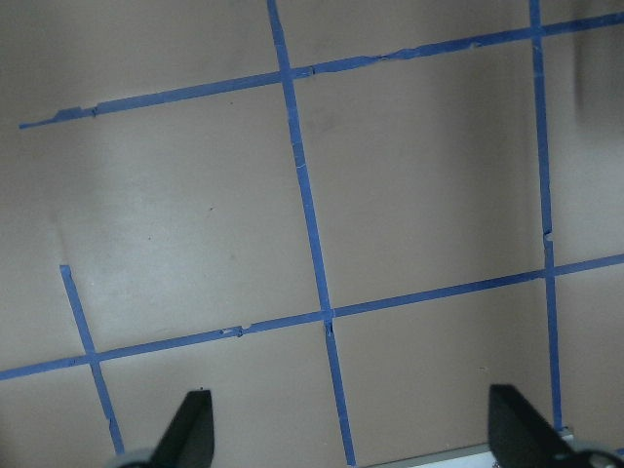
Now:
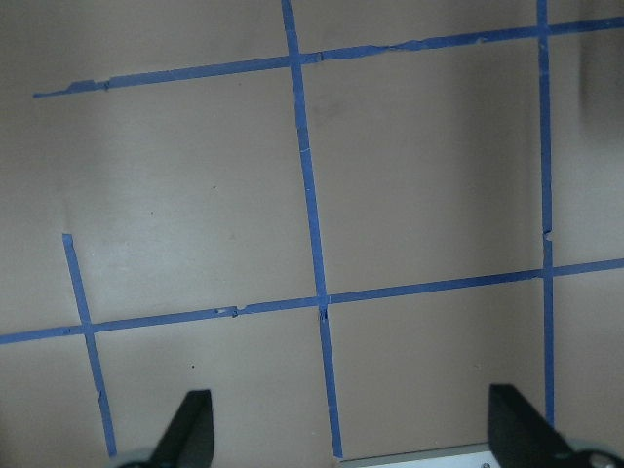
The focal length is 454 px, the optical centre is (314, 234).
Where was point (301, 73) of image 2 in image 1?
[293, 88]
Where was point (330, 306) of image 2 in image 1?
[334, 320]
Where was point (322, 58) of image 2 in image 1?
[313, 71]
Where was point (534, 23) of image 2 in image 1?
[527, 25]
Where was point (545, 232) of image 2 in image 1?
[545, 233]
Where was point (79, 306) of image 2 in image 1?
[82, 336]
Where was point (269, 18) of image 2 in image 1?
[257, 33]
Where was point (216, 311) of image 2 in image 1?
[221, 332]
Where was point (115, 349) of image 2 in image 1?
[122, 376]
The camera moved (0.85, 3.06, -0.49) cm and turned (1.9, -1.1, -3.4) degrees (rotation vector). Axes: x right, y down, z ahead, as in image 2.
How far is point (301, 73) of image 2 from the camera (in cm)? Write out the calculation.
Same point in image 1: (293, 88)
Lens distortion: small
Without the rotation = (293, 88) rotated by (-1.9, 1.1, 3.4) degrees = (310, 104)
Parallax in y = 104 − 73 = 31 px
Pixels from centre = 104 − 234 = -130 px
Depth = (focal length × move down − pixels from centre × move ahead) ÷ parallax = (454 × 3.06 − (-130) × (-0.49)) ÷ 31 = (1389.24 − 63.7) ÷ 31 = 1325.54 ÷ 31 = 42.8 cm
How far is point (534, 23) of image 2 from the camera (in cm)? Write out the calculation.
Same point in image 1: (527, 25)
Lens distortion: small
Without the rotation = (527, 25) rotated by (-1.9, 1.1, 3.4) degrees = (546, 54)
Parallax in y = 54 − 23 = 31 px
Pixels from centre = 54 − 234 = -180 px
Depth = (focal length × move down − pixels from centre × move ahead) ÷ parallax = (454 × 3.06 − (-180) × (-0.49)) ÷ 31 = (1389.24 − 88.2) ÷ 31 = 1301.04 ÷ 31 = 42.0 cm
